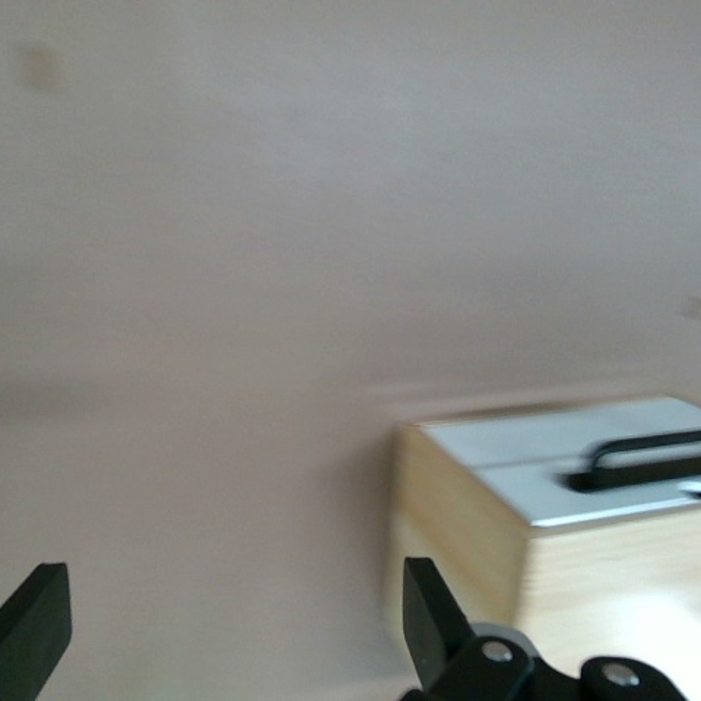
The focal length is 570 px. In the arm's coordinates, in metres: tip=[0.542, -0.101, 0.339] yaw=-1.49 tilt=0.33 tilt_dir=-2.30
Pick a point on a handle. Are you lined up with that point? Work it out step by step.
Handle: at (596, 478)
Spot straight below the gripper: (168, 308)
Gap right in the image ~ 0.311 m
Gap up in the image ~ -0.126 m
Image right, in the arm's axes = (cos(yaw), sin(yaw)) = (cos(-1.49), sin(-1.49)) = (0.081, -0.997)
Image up, in the arm's axes = (-sin(yaw), cos(yaw)) = (0.997, 0.081)
Move = gap right * image right + gap up * image up = 0.311 * (0.081, -0.997) + (-0.126) * (0.997, 0.081) = (-0.100, -0.320) m
New position = tip + move = (0.542, -0.101) + (-0.100, -0.320) = (0.442, -0.421) m
Distance to move = sqrt((-0.100)**2 + (-0.320)**2) = 0.335 m
Lined up (within 0.02 m)? 0.335 >= 0.02, so no
